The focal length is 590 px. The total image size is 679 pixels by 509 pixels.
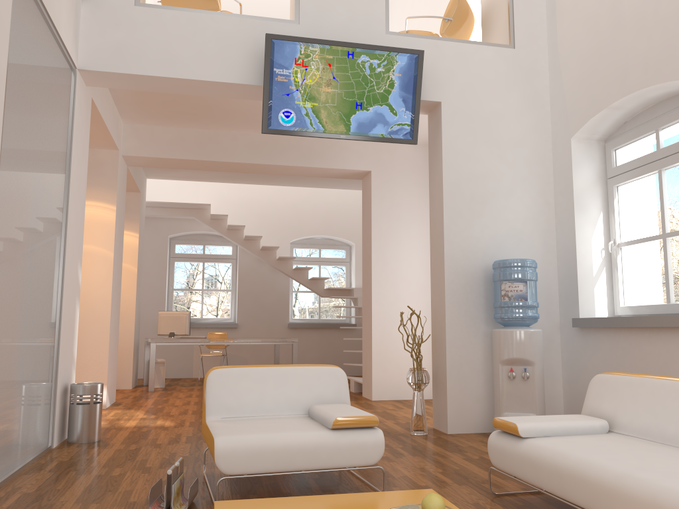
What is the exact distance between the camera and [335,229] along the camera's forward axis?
1171cm

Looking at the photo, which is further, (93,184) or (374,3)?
(93,184)

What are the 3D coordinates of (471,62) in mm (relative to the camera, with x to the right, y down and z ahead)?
(1252, -1817, 5566)

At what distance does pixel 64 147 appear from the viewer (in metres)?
4.54

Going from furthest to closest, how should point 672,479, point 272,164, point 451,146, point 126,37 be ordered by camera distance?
point 272,164 → point 451,146 → point 126,37 → point 672,479

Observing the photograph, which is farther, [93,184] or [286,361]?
[286,361]

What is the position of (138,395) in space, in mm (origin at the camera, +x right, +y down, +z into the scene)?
(-2711, 1904, 7946)

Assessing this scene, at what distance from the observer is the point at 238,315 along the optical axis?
11.1 meters

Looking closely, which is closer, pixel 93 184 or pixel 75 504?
pixel 75 504

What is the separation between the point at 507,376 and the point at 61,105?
13.5 feet

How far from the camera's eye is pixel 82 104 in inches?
197

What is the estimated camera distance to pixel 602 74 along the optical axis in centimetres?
493

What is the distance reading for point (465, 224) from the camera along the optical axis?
5.35 metres

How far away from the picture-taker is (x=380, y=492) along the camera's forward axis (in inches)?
106

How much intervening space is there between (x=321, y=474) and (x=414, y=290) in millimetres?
4334

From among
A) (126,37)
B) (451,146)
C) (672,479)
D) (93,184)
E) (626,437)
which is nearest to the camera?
(672,479)

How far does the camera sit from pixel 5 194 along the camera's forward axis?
10.8 feet

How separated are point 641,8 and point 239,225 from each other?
814 centimetres

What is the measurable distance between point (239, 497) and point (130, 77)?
140 inches

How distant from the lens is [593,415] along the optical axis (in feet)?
10.7

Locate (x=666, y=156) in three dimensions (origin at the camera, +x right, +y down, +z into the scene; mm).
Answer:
(2581, -773, 4647)

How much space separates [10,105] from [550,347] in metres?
4.62

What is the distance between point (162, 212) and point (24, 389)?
6.94 metres
